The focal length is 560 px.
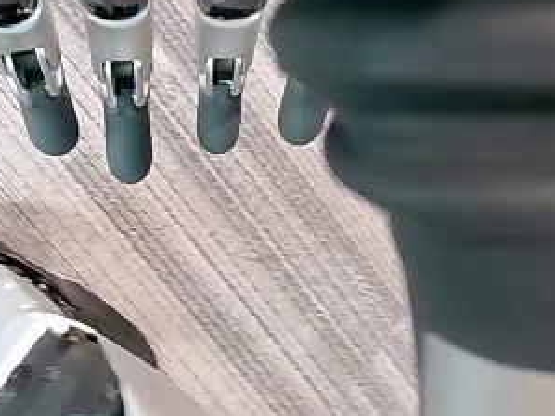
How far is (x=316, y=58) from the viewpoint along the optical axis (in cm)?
5.5

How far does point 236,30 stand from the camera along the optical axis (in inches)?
5.33

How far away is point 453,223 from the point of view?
0.179 ft

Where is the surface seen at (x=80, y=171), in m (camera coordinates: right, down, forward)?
(-0.165, -0.032, 0.452)

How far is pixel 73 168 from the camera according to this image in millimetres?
450

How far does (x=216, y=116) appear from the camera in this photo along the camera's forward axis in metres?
0.173

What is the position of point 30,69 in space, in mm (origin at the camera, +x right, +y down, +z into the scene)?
(-63, -36, 136)

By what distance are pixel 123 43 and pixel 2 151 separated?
35.9 cm

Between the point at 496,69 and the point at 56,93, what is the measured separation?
12.8cm

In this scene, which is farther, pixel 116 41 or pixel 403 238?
pixel 116 41

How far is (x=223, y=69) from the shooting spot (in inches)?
6.06

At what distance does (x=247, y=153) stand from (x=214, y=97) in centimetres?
35.9

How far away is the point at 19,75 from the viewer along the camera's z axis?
137 millimetres

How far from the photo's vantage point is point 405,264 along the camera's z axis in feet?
0.210

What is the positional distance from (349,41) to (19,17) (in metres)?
0.088

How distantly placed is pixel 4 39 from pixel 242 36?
2.21 inches

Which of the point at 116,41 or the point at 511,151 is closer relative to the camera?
the point at 511,151

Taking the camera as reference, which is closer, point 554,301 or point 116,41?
point 554,301

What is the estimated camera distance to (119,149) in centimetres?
16.1

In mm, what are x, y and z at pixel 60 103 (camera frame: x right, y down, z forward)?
(-61, -30, 152)
